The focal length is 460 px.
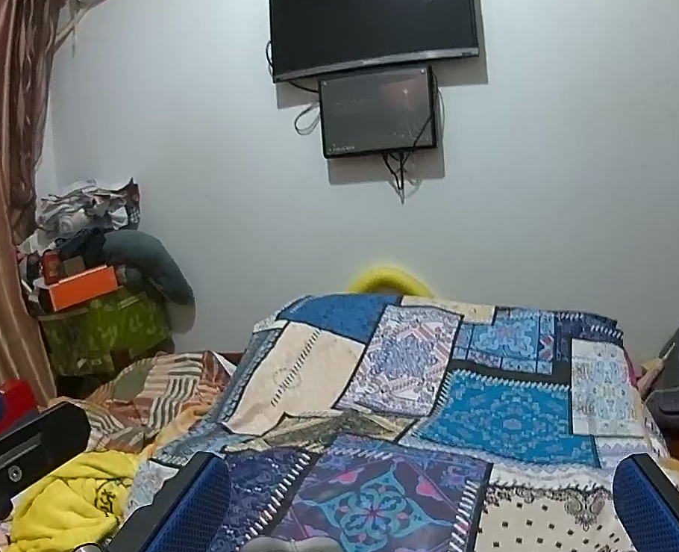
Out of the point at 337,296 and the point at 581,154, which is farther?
the point at 581,154

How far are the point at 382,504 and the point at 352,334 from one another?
1.725ft

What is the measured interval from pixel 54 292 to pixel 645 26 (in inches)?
91.71

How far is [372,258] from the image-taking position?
170.8 centimetres

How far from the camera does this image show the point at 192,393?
1.18m

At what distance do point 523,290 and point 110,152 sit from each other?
1915 millimetres

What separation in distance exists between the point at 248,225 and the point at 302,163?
0.34 metres

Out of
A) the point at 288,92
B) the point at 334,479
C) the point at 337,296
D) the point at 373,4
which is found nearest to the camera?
the point at 334,479

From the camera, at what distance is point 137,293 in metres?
1.81

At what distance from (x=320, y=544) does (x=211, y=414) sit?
472 mm

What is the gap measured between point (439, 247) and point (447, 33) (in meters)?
0.77

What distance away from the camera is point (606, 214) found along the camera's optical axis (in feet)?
4.60

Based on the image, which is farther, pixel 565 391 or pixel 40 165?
pixel 40 165

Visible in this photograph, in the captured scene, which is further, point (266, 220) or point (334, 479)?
point (266, 220)

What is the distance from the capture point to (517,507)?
389 mm

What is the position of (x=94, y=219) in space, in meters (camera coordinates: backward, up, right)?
(-1.714, 0.253, -1.022)

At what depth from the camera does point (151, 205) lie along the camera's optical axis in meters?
1.95

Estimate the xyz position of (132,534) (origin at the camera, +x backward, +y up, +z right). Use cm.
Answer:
(-8.0, -5.2, -4.7)

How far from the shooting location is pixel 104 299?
1.63 m

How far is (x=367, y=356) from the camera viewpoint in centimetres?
89.0

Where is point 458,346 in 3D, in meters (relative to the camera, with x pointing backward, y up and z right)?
(-0.862, -0.136, 0.229)

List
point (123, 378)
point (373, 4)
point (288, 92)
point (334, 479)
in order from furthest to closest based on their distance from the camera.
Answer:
point (288, 92)
point (373, 4)
point (123, 378)
point (334, 479)

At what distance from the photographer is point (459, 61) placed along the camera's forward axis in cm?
144.5
